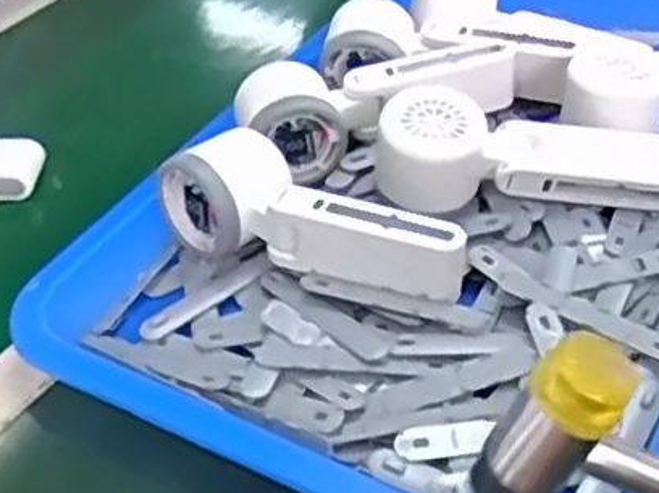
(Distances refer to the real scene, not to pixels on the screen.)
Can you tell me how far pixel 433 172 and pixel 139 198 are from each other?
16.1cm

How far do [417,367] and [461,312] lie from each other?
0.036 m

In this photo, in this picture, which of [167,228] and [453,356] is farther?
[167,228]

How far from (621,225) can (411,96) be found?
13.3 centimetres

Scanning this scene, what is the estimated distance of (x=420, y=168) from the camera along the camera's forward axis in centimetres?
49.6

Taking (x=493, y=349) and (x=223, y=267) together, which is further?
(x=223, y=267)

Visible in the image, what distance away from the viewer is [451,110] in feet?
1.664

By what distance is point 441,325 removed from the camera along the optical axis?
462 millimetres

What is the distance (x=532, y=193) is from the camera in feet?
1.686

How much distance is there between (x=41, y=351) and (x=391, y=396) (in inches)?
6.63

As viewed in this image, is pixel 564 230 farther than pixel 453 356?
Yes

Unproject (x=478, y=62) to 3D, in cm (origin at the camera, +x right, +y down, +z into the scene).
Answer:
(8.8, -10.9, 55.8)

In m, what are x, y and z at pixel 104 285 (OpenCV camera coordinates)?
(-0.119, 0.020, 0.512)

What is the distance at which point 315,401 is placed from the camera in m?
0.440

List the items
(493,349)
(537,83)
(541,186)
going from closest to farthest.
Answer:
1. (493,349)
2. (541,186)
3. (537,83)

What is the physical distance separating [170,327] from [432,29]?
0.841ft

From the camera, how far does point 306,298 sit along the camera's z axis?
48.9 cm

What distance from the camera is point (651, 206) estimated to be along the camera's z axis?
511 millimetres

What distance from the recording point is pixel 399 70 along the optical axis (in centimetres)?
56.0

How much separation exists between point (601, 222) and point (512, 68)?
0.110 metres

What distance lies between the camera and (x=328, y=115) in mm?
540

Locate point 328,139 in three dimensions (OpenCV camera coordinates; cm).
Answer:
(0.0, -6.1, 55.0)

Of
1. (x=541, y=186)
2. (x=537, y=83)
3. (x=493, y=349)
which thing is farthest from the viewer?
(x=537, y=83)
